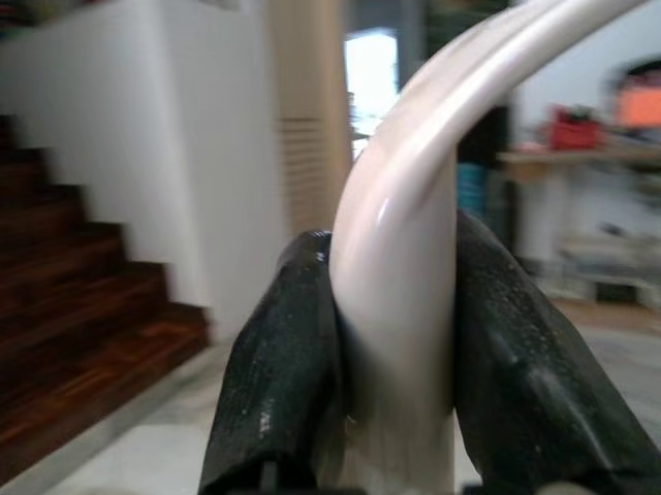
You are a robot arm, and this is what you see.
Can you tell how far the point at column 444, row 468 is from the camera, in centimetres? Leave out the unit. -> 7.8
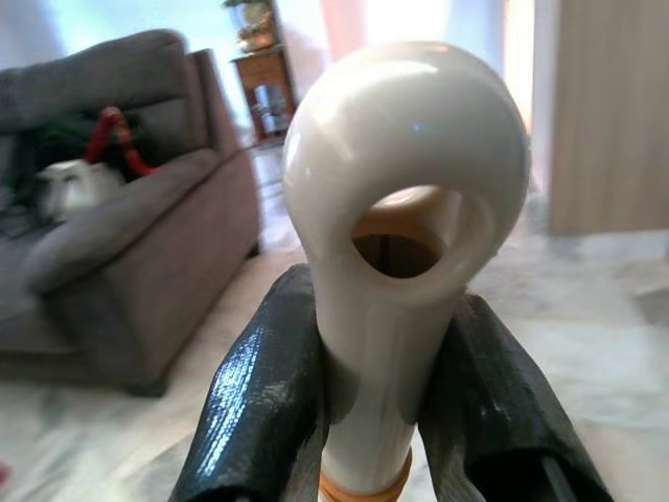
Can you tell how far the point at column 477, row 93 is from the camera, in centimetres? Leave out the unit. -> 7.6
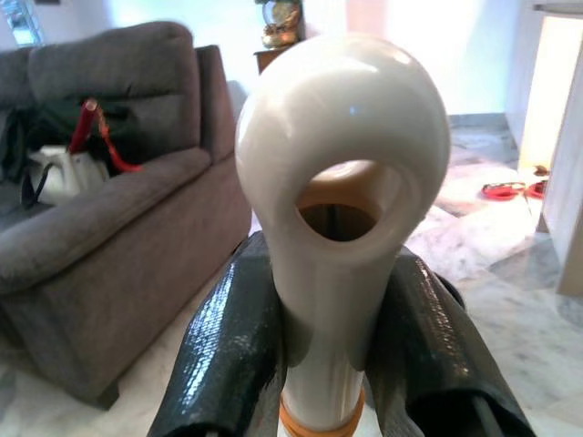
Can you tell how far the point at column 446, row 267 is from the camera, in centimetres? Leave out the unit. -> 131.4
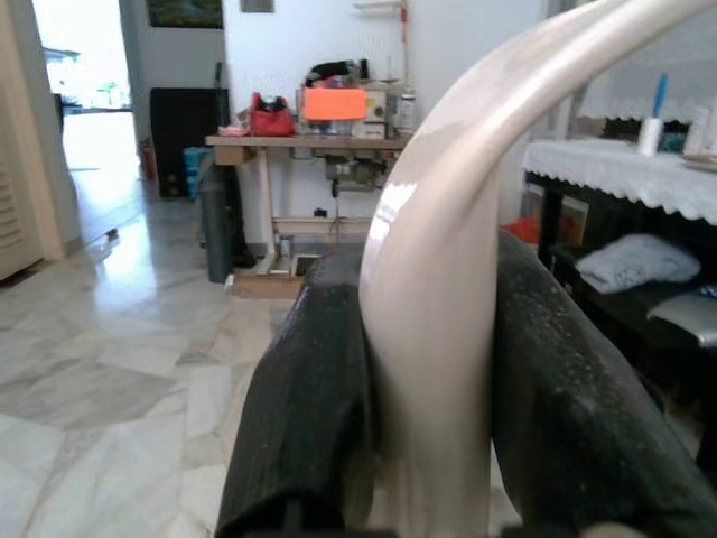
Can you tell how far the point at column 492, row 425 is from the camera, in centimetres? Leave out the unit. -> 7.0
